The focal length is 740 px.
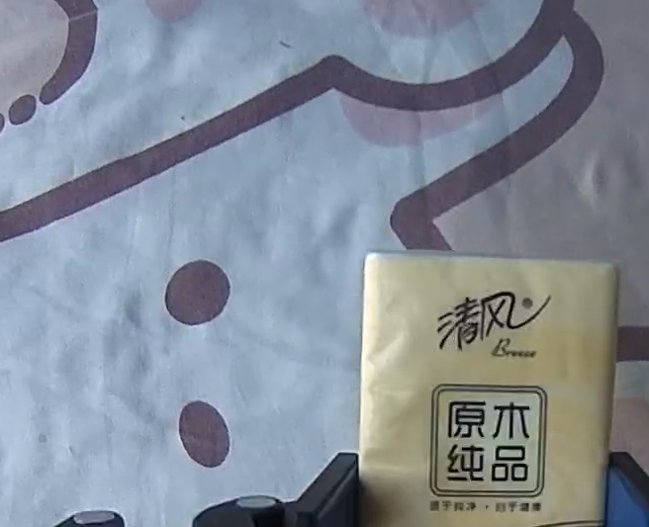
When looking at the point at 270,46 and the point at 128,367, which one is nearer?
the point at 128,367

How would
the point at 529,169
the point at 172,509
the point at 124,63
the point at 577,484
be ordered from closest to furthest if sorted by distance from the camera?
the point at 577,484
the point at 172,509
the point at 529,169
the point at 124,63

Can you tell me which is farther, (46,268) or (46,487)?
(46,268)

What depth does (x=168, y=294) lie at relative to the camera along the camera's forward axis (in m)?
0.230

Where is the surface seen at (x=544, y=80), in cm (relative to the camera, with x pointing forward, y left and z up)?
(24.6, -7.5, 6.5)

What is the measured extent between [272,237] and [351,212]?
0.086 feet

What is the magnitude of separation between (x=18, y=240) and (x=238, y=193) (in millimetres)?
80

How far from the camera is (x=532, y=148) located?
0.238 metres

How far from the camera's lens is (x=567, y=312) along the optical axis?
13.7cm

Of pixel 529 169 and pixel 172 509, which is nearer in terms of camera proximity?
pixel 172 509

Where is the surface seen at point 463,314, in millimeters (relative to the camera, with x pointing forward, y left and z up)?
(140, -27, -10)

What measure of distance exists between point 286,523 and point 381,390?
4.1 centimetres

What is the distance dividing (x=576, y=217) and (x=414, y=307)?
111 millimetres

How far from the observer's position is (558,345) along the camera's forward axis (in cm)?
13.7

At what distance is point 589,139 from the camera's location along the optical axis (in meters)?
0.238

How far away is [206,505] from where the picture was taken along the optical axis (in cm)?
21.0

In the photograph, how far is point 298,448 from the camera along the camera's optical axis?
213 millimetres

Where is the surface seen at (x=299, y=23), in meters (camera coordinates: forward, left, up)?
(0.257, 0.011, 0.086)

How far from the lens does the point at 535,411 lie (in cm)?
13.6

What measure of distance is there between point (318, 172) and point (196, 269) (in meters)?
0.050

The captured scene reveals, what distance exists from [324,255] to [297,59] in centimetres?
7.3

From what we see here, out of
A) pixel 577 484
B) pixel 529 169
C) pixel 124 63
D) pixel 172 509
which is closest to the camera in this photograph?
pixel 577 484

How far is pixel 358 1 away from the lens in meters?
0.259
